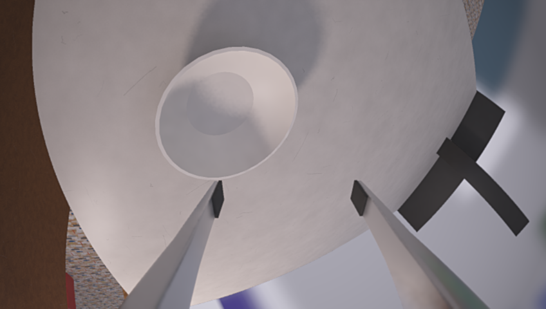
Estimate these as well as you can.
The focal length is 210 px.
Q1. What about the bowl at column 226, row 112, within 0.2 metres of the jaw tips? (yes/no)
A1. Yes.

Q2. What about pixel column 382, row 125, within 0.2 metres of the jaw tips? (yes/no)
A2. No.

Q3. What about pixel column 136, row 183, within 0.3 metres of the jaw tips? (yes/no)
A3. Yes.

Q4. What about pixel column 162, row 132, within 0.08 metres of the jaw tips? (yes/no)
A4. No.

